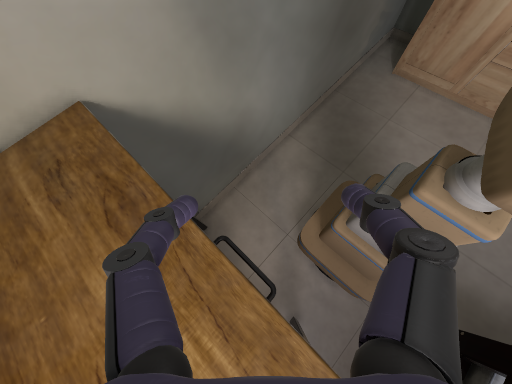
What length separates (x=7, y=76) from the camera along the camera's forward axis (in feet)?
1.25

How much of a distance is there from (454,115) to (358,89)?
721 mm

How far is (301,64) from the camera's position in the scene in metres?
1.10

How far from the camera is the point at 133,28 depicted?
47.3cm

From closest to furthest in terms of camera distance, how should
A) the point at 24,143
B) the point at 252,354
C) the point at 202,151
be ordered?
the point at 252,354 < the point at 24,143 < the point at 202,151

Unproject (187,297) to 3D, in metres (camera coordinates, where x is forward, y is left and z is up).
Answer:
(0.295, 0.101, -0.156)

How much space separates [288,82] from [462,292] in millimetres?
1496

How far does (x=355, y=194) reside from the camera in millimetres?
120

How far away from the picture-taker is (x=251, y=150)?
51.30 inches

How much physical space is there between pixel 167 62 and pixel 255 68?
0.41 meters

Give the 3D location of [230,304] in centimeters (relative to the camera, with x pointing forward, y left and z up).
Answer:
(28.7, 3.7, -16.2)

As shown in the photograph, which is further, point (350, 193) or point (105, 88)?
point (105, 88)

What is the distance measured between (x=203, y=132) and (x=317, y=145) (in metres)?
0.95

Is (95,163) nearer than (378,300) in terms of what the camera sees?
No

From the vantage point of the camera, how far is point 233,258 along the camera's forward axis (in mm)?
1253

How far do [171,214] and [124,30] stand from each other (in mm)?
580

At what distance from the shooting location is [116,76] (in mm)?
508

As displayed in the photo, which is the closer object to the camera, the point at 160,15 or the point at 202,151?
the point at 160,15

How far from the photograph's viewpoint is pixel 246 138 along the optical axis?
1.16 metres

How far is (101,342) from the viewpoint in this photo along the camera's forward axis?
282 millimetres

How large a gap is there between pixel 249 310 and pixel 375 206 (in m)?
0.25

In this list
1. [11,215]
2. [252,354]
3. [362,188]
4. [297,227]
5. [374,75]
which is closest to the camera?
[362,188]

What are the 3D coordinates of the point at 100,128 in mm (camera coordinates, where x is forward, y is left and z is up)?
(434, 338, 138)
